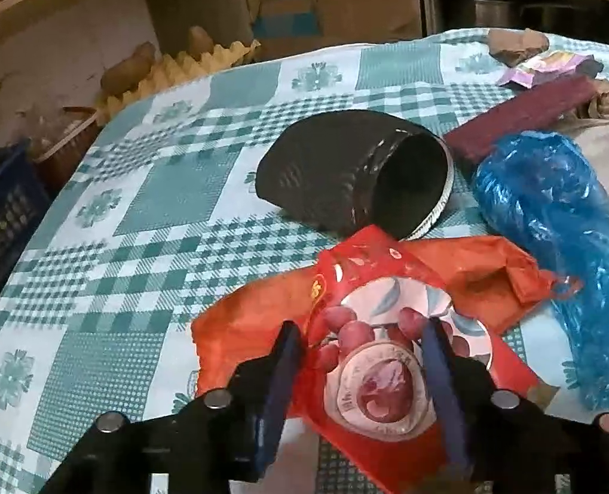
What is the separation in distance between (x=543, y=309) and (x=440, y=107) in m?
0.18

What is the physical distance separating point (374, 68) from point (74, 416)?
36.1cm

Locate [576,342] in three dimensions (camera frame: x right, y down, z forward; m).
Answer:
(0.100, 0.037, 0.107)

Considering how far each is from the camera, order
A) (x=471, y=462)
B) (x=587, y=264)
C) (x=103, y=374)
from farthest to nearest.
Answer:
(x=103, y=374), (x=587, y=264), (x=471, y=462)

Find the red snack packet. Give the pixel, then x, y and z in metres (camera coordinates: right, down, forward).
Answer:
[378, 367], at (0.021, 0.035, 0.101)

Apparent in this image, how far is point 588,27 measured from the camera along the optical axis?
615mm

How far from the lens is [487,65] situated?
0.973 ft

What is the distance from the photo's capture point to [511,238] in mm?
131

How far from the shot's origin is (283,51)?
69.0 centimetres

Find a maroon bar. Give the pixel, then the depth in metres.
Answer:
(522, 114), 0.148 metres

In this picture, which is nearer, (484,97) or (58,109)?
(484,97)

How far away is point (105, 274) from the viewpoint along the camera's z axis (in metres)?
0.21

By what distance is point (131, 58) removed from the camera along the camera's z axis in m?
0.62

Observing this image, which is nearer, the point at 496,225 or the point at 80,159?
the point at 496,225

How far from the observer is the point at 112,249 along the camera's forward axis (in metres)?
0.22

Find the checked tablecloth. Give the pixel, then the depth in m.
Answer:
(133, 290), 0.194 m

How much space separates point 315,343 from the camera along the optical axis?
0.11 metres

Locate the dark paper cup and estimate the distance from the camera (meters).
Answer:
(360, 170), 0.145 meters

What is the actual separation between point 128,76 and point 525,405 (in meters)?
0.76

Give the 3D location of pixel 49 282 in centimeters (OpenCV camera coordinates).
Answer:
(-18.6, 2.6, 21.9)

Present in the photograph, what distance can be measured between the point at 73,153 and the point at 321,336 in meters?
0.48
